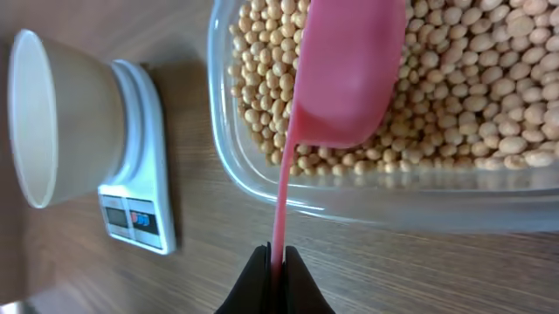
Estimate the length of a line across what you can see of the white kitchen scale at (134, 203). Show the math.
Physical size ≈ 21.3 cm
Opposite edges: (121, 60), (139, 246)
Size in pixels = √((139 − 121)² + (246 − 60)²) = 187 px
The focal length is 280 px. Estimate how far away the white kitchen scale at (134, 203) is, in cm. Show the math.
Depth = focal length × physical size ÷ size in pixels = 280 × 21.3 ÷ 187 = 31.9 cm
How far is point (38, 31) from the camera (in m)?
0.600
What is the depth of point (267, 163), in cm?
13.8
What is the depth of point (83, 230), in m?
0.499
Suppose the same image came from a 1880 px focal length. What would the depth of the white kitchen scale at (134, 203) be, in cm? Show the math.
Depth = focal length × physical size ÷ size in pixels = 1880 × 21.3 ÷ 187 = 214.1 cm
